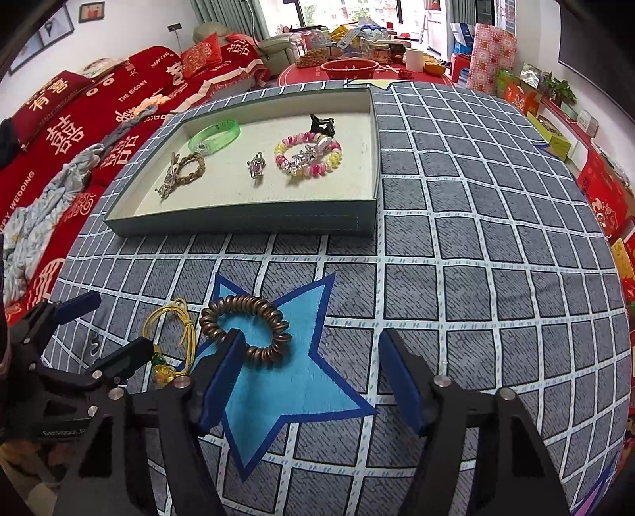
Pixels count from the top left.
Question: How far off is the surface at [244, 278] from whoever took this picture? I need it in cm. Just the number.
Answer: 16.6

Question: I need to know which of the surface at [333, 466] and the surface at [452, 260] is farther from the camera.
Answer: surface at [452, 260]

Question: Depth to the surface at [351, 446], please. I need it in cm. Just the number.
Answer: 10.4

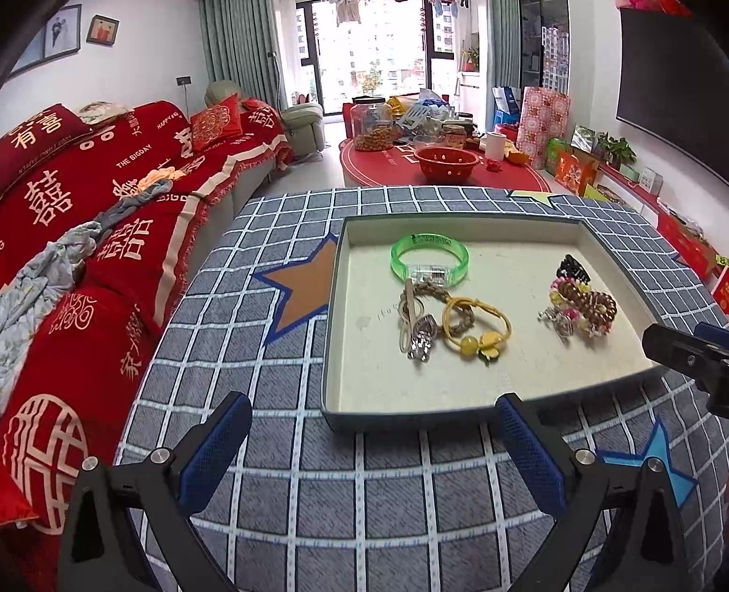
Question: How far off is the surface at [592, 155] from whoever took this picture? I need it in cm. Just the number.
Answer: 163.6

Question: I need to know which of the surface at [550, 354] and the surface at [269, 100] is farther from the camera.
Answer: surface at [269, 100]

Question: Depth to the surface at [335, 154], please. I need it in cm. Just the number.
Answer: 249.2

